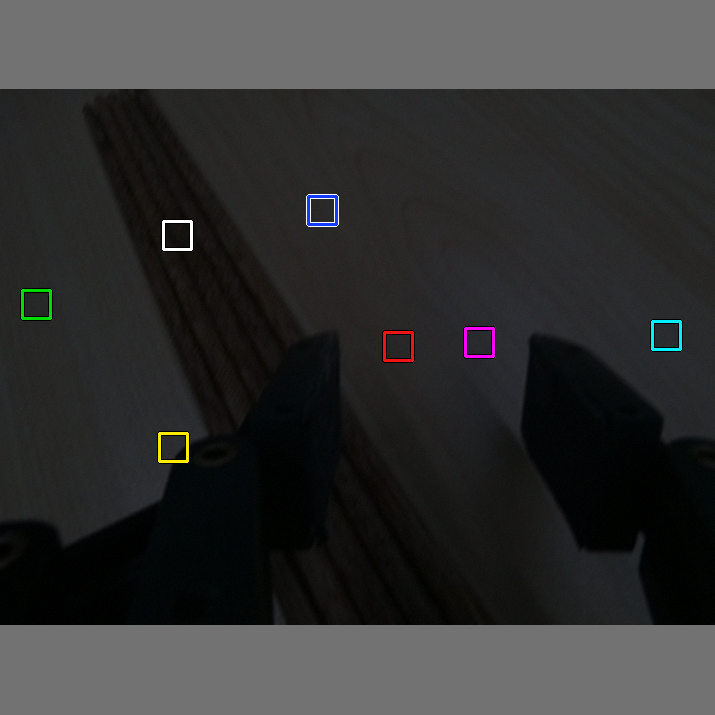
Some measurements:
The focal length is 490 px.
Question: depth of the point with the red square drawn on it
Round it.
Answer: Depth: 5 inches.

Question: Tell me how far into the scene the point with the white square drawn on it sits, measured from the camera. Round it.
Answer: Somewhere near 6 inches.

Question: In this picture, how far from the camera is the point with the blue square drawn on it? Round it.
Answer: Around 6 inches.

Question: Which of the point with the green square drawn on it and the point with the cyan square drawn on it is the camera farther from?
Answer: I'd go with the point with the green square drawn on it.

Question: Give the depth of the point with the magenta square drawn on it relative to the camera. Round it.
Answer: I'd say 5 inches.

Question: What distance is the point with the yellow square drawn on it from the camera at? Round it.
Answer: Estimated at 5 inches.

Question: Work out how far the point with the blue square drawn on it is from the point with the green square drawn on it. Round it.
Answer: The distance is about 4 inches.

